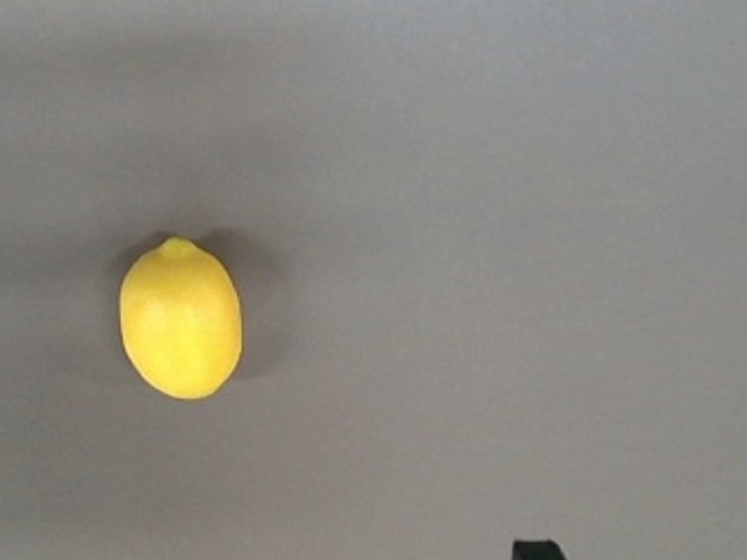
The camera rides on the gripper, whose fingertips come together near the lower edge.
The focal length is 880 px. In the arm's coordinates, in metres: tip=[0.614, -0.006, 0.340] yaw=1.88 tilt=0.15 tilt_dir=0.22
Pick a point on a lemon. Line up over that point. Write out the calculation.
Lemon: at (181, 324)
Spot straight below the gripper: (293, 182)
Error right in the image ≈ -0.057 m
Error up in the image ≈ -0.063 m
Image right, in the arm's axes = (cos(yaw), sin(yaw)) = (cos(1.88), sin(1.88)) = (-0.304, 0.953)
Image up, in the arm's axes = (-sin(yaw), cos(yaw)) = (-0.953, -0.304)
Move = error right * image right + error up * image up = -0.057 * (-0.304, 0.953) + (-0.063) * (-0.953, -0.304) = (0.077, -0.035) m
Target = tip + move = (0.614, -0.006) + (0.077, -0.035) = (0.691, -0.041) m
Distance to move = sqrt(0.077^2 + (-0.035)^2) = 0.085 m
Lined up already (within 0.02 m)? 0.085 >= 0.02, so no
